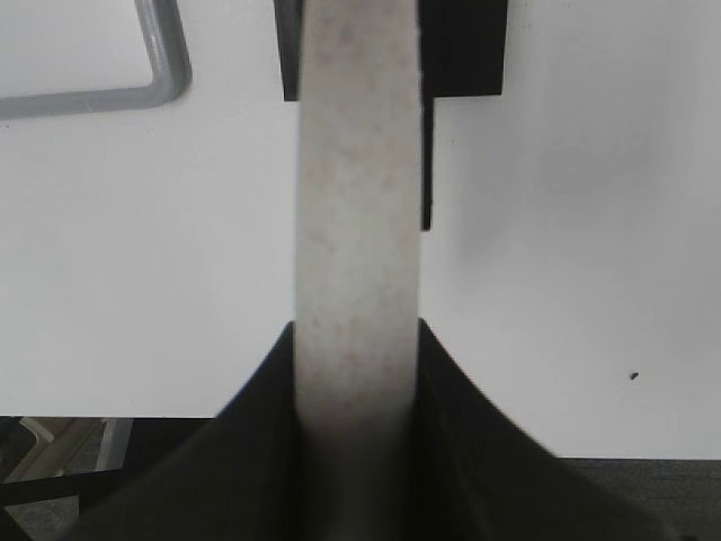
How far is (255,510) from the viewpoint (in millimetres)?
60

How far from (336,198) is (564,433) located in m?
0.26

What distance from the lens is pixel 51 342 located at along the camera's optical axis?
275 mm

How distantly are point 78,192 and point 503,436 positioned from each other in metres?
0.21

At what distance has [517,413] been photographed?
0.28 m

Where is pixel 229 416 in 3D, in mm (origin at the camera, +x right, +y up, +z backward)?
(-20, -25, -82)

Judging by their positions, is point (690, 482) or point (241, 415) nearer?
point (241, 415)

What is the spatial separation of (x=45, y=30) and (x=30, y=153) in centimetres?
5.3

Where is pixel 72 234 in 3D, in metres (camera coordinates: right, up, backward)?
(-0.127, 0.006, -0.243)

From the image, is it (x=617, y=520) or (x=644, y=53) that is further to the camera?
(x=644, y=53)

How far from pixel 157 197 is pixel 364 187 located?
0.18m

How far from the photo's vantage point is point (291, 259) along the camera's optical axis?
24.2 cm

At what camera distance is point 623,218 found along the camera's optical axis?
0.22 metres

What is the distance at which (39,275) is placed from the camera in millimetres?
255

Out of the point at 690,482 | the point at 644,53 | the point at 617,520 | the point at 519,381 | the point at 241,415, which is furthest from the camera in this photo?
the point at 690,482

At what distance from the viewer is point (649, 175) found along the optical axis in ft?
0.70

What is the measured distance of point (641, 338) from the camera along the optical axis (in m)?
0.25
